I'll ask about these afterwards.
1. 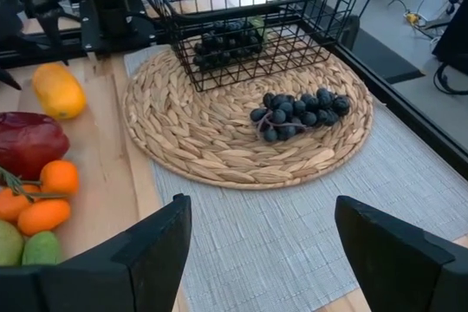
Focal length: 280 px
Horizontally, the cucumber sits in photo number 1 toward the left.
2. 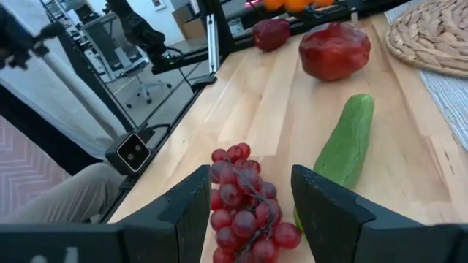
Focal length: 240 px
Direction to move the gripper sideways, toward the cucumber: right.
